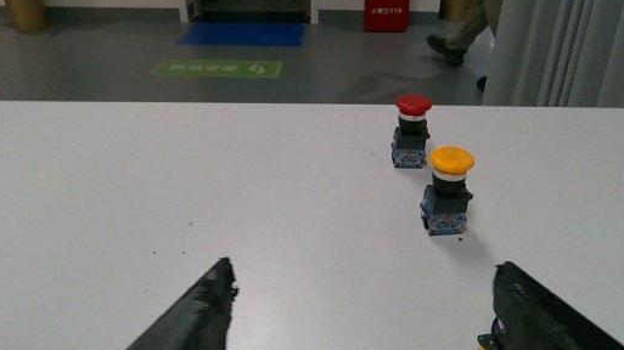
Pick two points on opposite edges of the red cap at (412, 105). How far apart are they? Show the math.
Actual size ≈ 3.6 cm
Edge pixels: (397, 105), (431, 105)
Apparent size = 431 − 397 = 34 px
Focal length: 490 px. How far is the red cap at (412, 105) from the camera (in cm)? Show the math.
Distance from the camera = focal length × actual size ÷ apparent size = 490 × 3.6 ÷ 34 = 51.9 cm
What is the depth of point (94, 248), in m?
0.424
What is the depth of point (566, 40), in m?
1.160
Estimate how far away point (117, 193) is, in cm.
49.5
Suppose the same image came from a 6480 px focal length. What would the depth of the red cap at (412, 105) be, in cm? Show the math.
Distance from the camera = focal length × actual size ÷ apparent size = 6480 × 3.6 ÷ 34 = 686.1 cm
